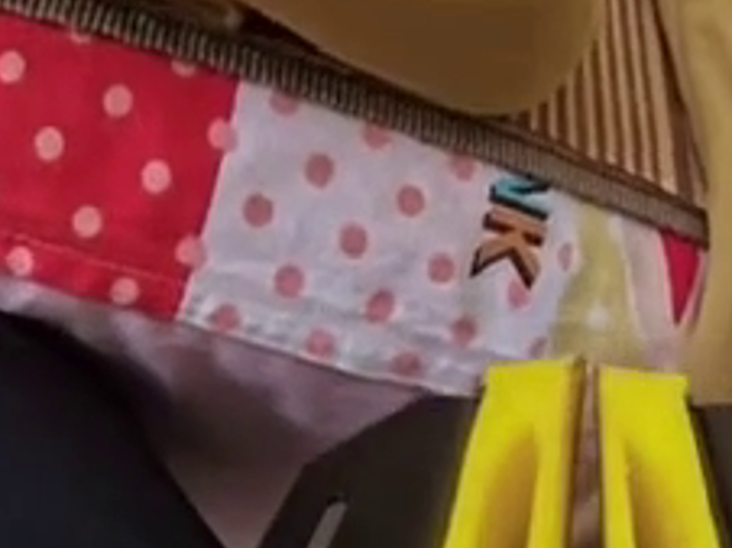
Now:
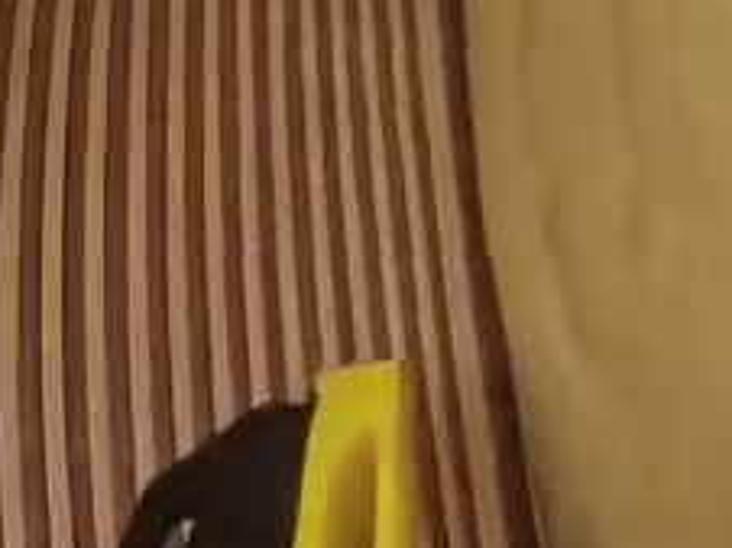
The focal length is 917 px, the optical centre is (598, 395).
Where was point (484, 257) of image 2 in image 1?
[668, 41]
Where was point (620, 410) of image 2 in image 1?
out of view
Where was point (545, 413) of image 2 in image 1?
[702, 111]
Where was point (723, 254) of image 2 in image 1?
out of view
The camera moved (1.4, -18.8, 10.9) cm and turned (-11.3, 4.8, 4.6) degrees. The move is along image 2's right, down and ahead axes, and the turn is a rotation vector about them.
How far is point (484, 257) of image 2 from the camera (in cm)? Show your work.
In image 1: (668, 41)
Lens distortion: too large to triangulate
Depth by eye ≈ 23.1 cm
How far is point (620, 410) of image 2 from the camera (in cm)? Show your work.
In image 1: out of view, so can't triangulate
Depth by eye ≈ 22.7 cm
